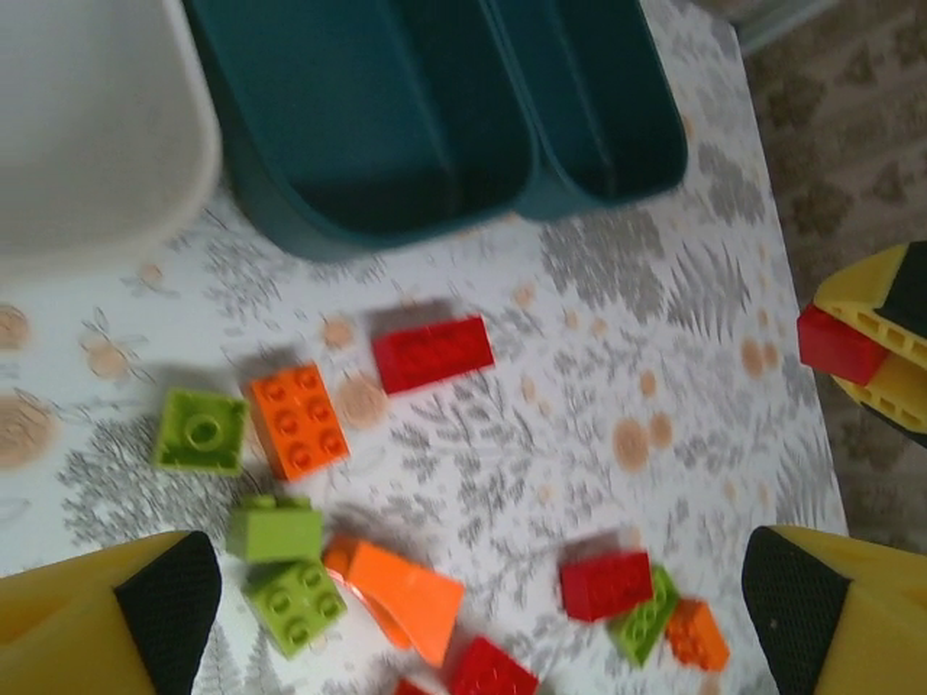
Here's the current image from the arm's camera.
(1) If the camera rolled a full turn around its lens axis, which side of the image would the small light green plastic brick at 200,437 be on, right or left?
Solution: left
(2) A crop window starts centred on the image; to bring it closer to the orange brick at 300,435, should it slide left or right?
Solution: left
